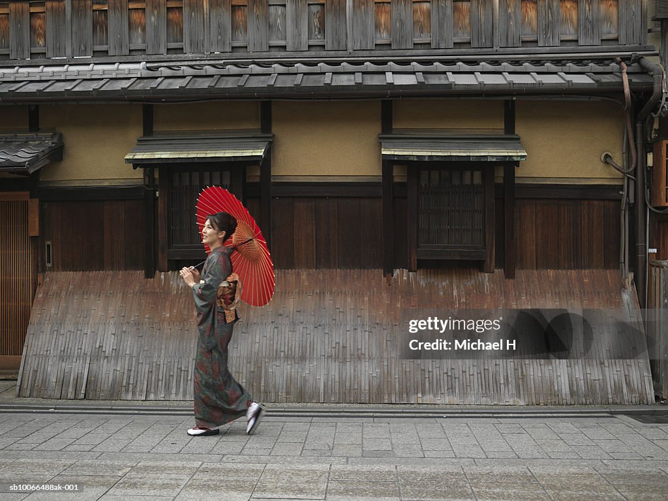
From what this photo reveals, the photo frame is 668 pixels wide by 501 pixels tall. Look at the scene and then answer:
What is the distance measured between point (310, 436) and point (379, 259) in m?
2.98

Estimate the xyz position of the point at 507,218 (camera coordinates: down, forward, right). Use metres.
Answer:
(-0.45, 8.34, 2.45)

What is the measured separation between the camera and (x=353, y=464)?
538 centimetres

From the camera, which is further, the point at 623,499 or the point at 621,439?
the point at 621,439

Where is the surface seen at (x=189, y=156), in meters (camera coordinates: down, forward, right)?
(-1.29, 8.06, -1.98)

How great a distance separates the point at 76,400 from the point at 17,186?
10.9 feet

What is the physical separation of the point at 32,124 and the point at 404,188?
5.60m

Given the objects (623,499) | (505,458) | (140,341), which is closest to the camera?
(623,499)

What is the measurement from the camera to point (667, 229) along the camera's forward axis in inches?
336

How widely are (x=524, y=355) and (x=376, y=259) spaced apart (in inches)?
94.7

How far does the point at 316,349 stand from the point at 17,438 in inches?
142

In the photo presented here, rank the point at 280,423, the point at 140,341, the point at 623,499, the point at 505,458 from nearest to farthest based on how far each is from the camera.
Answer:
the point at 623,499 → the point at 505,458 → the point at 280,423 → the point at 140,341

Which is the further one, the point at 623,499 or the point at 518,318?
the point at 518,318

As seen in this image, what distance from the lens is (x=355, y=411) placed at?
7.31m

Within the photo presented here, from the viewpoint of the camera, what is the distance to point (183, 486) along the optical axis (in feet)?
15.9

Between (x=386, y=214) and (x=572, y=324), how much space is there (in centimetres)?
298

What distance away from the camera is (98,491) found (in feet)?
15.5

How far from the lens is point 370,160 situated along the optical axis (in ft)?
27.7

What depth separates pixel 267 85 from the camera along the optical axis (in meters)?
7.92

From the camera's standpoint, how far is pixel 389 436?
6309 millimetres

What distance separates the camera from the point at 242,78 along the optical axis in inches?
327

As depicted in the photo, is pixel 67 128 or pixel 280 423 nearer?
pixel 280 423

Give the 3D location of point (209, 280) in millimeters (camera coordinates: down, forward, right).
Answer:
(310, 6148, -1304)
